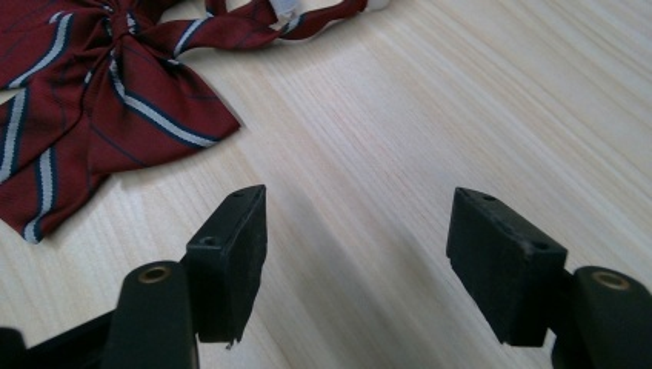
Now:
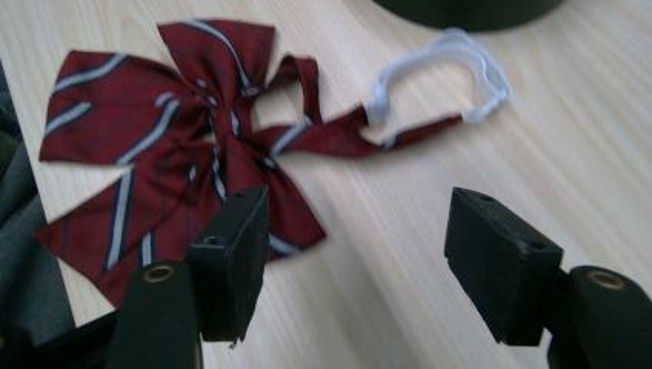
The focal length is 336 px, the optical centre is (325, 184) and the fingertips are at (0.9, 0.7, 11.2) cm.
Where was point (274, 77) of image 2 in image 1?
out of view
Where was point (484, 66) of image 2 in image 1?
out of view
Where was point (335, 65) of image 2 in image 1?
out of view
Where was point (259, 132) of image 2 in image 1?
[158, 30]
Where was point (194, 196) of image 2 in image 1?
[92, 100]
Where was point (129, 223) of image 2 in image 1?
[24, 141]
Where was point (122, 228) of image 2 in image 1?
[14, 146]
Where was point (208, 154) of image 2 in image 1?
[105, 58]
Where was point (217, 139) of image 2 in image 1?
[114, 42]
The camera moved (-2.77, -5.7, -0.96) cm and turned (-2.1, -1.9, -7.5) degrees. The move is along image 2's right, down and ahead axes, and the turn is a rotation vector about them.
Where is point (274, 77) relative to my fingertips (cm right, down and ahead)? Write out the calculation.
In image 1: out of view, so can't triangulate
Depth ~ 16.8 cm
Right of the camera = (x - centre x) * depth / focal length = (274 - 325) * 16.8 / 336 = -2.6 cm
Down from the camera = (y - centre y) * depth / focal length = (77 - 184) * 16.8 / 336 = -5.4 cm
Offset = (right, down, depth) - fingertips = (-2.6, -5.4, 16.8) - (0.9, 0.7, 11.2) = (-3.5, -6.1, 5.6) cm
Would the fingertips close on that exact spot? no
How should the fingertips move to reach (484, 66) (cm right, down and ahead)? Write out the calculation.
In image 1: out of view, so can't triangulate
Depth ~ 17.7 cm
Right of the camera = (x - centre x) * depth / focal length = (484 - 325) * 17.7 / 336 = 8.4 cm
Down from the camera = (y - centre y) * depth / focal length = (66 - 184) * 17.7 / 336 = -6.2 cm
Offset = (right, down, depth) - fingertips = (8.4, -6.2, 17.7) - (0.9, 0.7, 11.2) = (7.5, -6.9, 6.5) cm
Would the fingertips close on that exact spot? no
